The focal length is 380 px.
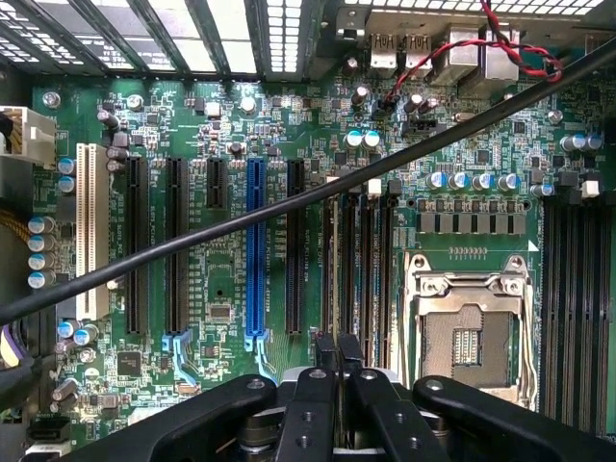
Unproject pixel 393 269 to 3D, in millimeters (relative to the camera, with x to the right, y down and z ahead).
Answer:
(46, 18, 205)

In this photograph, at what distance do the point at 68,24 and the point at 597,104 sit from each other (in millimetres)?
267

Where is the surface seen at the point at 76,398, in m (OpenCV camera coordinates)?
(-0.122, 0.086, 0.197)

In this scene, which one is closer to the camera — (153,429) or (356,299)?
(153,429)

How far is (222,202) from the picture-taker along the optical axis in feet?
0.641

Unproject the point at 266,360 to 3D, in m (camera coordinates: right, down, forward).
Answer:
(-0.022, 0.065, 0.197)

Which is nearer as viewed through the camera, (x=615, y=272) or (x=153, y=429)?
(x=153, y=429)

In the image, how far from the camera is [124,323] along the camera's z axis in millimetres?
197

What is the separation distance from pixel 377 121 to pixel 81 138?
0.156 m

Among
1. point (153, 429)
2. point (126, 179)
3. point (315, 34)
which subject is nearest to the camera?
point (153, 429)

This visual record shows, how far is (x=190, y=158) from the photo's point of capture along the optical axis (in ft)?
0.653

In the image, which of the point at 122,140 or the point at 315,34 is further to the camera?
the point at 122,140

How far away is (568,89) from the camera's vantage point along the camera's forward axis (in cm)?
21.2

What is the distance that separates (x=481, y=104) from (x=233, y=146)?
0.451ft

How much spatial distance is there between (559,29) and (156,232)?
8.84 inches

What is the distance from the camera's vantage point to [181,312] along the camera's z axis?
197 mm

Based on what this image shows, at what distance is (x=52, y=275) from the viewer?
0.632 ft

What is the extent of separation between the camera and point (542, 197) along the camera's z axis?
8.28 inches

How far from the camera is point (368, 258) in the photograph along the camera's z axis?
0.203m

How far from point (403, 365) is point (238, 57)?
0.179 meters

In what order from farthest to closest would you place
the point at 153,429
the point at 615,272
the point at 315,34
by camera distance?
the point at 615,272 > the point at 315,34 > the point at 153,429

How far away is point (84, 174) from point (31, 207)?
3.9 cm

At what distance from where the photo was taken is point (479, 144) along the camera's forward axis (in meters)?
0.209
